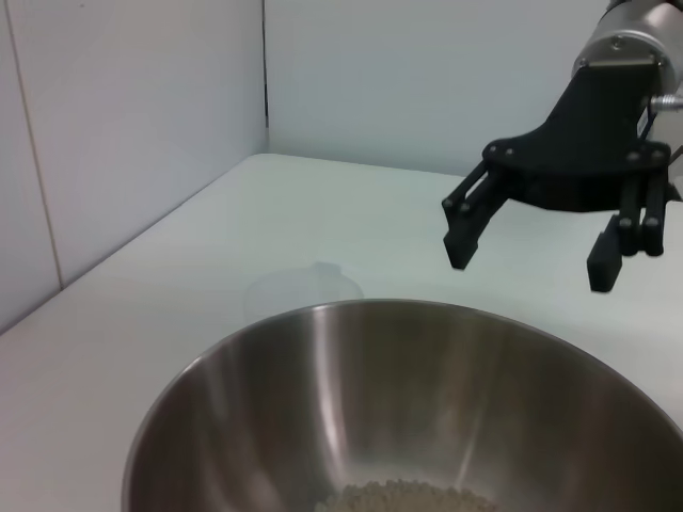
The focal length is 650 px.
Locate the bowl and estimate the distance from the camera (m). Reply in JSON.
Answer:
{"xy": [374, 405], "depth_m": 0.354}

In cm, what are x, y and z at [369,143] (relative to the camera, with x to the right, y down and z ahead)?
(4.4, -14.5, 81.5)

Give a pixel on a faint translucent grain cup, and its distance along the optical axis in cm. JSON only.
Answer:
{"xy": [304, 293], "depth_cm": 53.1}

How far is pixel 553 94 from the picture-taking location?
2.367 feet

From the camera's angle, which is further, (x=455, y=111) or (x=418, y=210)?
(x=455, y=111)

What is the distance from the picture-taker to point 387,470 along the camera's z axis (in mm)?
352

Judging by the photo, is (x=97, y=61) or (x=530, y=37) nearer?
(x=97, y=61)

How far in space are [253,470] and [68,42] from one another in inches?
13.98

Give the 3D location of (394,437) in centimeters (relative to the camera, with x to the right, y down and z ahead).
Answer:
(3.3, 9.8, 35.5)

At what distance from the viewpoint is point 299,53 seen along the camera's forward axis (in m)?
0.792

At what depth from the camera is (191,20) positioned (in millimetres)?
641

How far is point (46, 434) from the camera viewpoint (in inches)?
15.21

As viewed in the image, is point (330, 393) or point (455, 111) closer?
point (330, 393)

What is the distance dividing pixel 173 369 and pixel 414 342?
181 mm

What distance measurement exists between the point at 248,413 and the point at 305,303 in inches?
8.05

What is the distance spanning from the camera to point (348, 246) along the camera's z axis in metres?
0.605

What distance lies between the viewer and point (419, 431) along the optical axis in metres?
0.353

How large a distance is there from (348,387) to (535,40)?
50.9cm

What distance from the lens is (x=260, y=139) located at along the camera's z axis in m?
0.843
